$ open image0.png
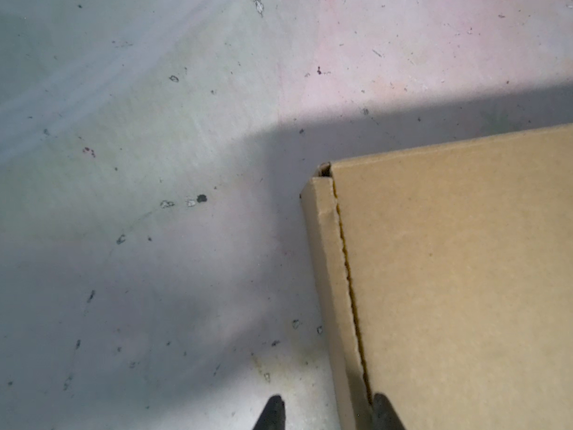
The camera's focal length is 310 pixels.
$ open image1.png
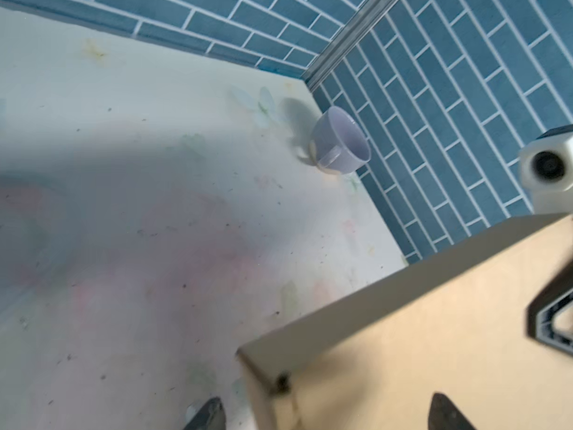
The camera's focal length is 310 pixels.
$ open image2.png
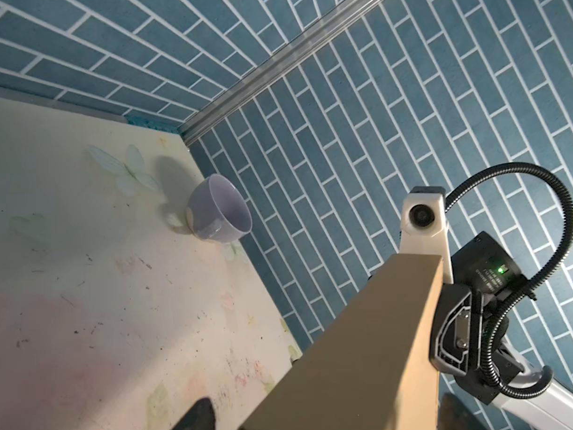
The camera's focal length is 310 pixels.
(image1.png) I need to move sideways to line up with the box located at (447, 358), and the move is 5.3 centimetres right.
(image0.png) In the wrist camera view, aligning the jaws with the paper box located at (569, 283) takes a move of 9.1 centimetres right and 1.9 centimetres up.
